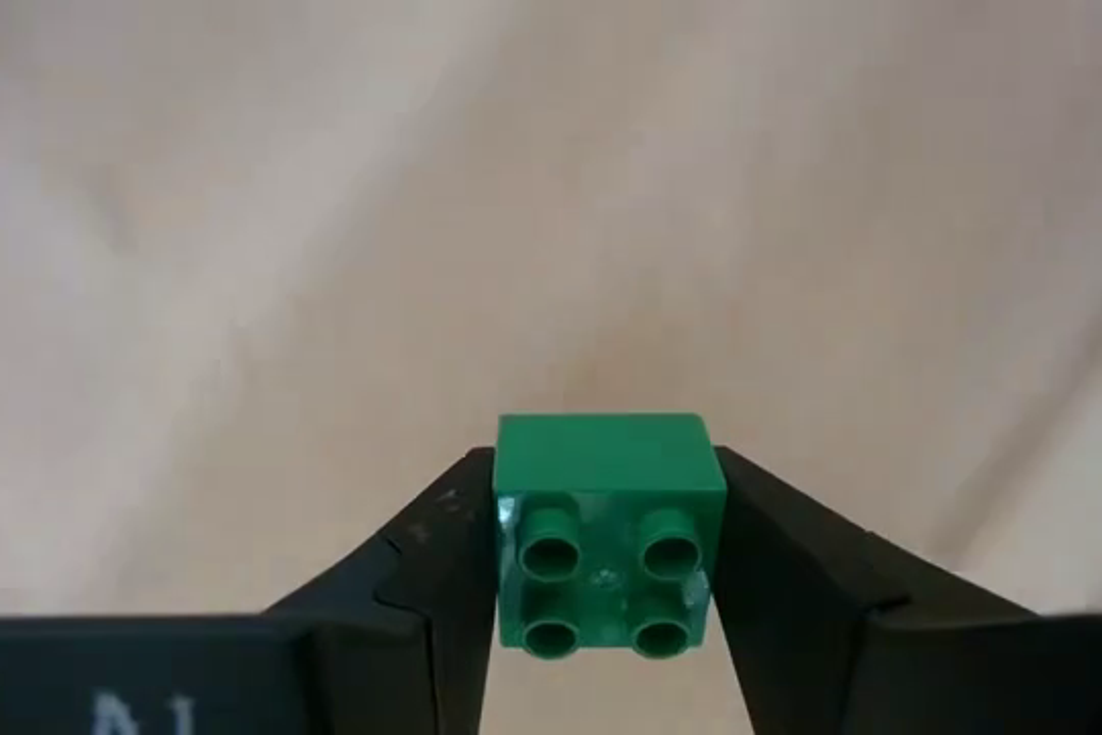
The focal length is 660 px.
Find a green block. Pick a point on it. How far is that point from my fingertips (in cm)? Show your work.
Where the fingertips would meet: pixel (597, 489), depth ≈ 11.0 cm
Green block: pixel (609, 482), depth ≈ 8.9 cm
Ahead = object depth - fingertip depth = 8.9 - 11.0 = -2.1 cm
Right of the fingertips ≈ 0.0 cm
Down from the fingertips ≈ -0.4 cm
Total distance = sqrt(ahead^2 + right^2 + down^2) = sqrt((-2.1)^2 + 0.0^2 + (-0.4)^2) = 2.1 cm
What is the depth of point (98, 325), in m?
0.174
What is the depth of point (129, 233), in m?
0.174
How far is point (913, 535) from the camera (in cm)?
18.5
